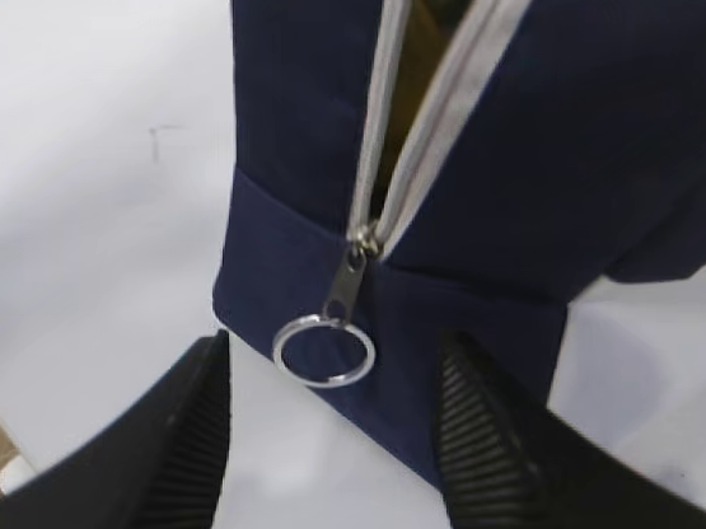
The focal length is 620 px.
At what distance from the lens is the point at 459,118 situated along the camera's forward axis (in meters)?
0.124

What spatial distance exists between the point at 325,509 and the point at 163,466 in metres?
0.156

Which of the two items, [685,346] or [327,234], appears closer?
[327,234]

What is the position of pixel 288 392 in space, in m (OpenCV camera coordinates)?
(-0.026, 0.051, 0.251)

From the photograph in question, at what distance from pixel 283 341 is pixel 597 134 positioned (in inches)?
4.84

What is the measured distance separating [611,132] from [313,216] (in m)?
0.085

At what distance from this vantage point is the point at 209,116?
0.366 m

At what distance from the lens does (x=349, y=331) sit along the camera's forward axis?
0.188m

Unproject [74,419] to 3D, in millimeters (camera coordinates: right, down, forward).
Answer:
(-106, 59, 238)

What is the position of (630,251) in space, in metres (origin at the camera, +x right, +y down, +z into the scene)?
(0.063, -0.003, 0.145)

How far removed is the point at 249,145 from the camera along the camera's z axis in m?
0.174

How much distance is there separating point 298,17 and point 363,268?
67mm

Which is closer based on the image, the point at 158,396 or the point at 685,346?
the point at 158,396

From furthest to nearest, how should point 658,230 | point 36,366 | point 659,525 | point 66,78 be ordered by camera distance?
point 66,78
point 36,366
point 658,230
point 659,525

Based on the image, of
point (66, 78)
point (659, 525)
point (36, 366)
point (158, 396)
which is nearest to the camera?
point (659, 525)

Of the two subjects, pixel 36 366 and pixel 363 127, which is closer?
pixel 363 127

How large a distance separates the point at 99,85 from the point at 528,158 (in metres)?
0.331

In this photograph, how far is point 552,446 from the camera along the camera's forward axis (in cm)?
8.1

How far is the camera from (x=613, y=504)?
69 millimetres

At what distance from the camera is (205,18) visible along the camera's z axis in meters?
0.447

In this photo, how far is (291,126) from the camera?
15.9 cm

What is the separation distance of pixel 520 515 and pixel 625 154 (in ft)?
0.238

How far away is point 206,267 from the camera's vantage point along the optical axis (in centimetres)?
28.9
